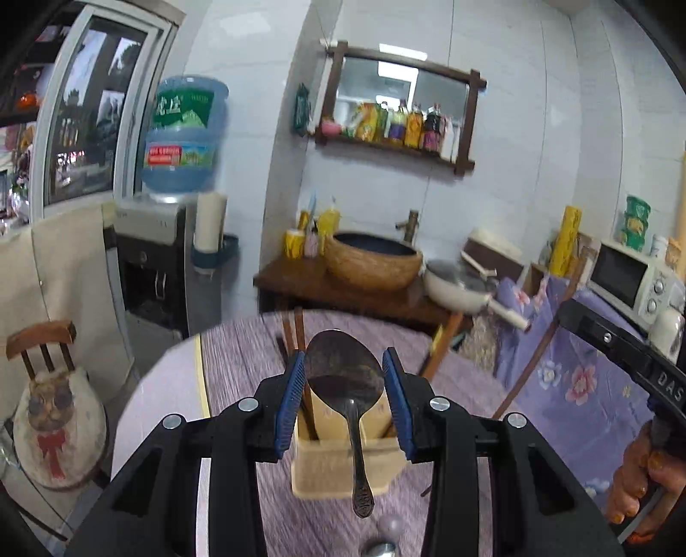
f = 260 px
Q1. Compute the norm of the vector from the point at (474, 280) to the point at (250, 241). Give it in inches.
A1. 32.0 in

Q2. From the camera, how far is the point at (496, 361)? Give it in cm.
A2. 81.2 cm

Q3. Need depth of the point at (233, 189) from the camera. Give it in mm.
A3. 827 mm

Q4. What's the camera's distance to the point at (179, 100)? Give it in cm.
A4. 50.0 cm

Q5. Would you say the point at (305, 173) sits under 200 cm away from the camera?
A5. Yes

